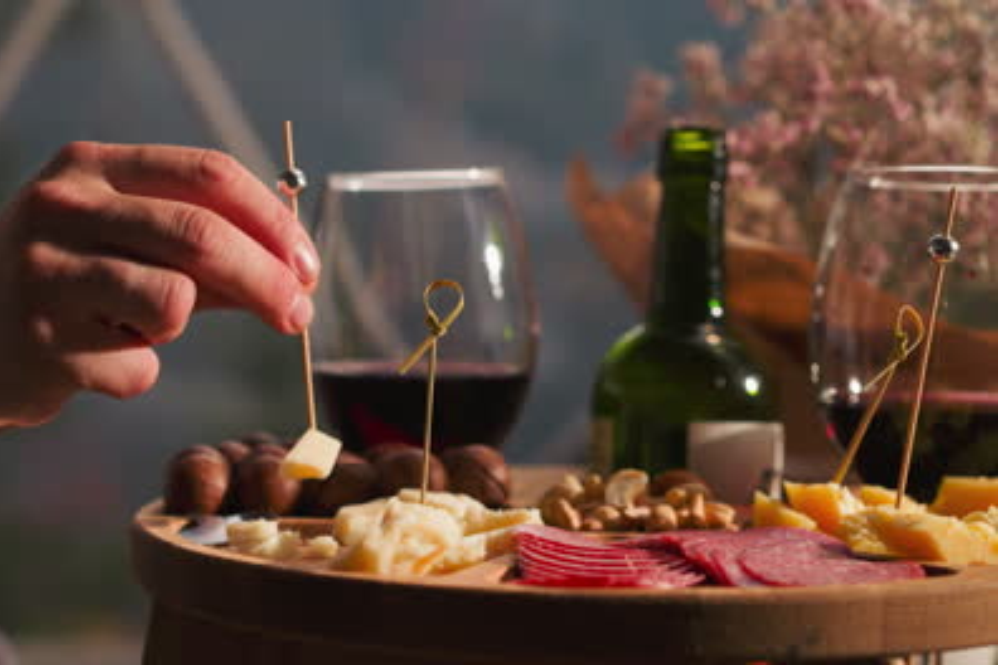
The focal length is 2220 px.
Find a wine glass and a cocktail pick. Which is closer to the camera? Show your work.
Wine glass: at (391, 311), depth ≈ 99.4 cm
Cocktail pick: at (313, 439), depth ≈ 77.6 cm
Compare the depths: 77.6 < 99.4
Closer to the camera: cocktail pick
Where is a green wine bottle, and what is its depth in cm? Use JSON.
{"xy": [686, 346], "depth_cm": 97.7}
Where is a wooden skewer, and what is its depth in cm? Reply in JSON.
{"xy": [926, 351], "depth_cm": 80.0}
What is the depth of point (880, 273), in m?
0.926
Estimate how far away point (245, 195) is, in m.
0.755
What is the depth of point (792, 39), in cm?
111.6
